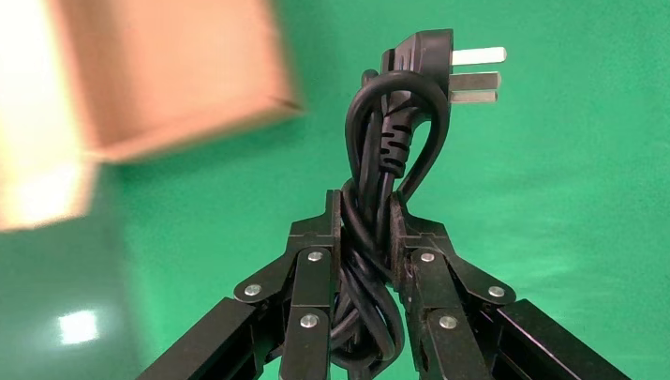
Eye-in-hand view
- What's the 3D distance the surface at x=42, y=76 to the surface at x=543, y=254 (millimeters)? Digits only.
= 476
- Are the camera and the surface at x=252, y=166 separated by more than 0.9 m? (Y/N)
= N
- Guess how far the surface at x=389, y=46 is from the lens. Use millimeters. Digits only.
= 347
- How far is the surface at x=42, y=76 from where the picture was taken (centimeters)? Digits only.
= 38.3
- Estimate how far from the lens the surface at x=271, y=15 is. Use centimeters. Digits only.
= 36.4
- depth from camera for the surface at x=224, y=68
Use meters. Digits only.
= 0.374
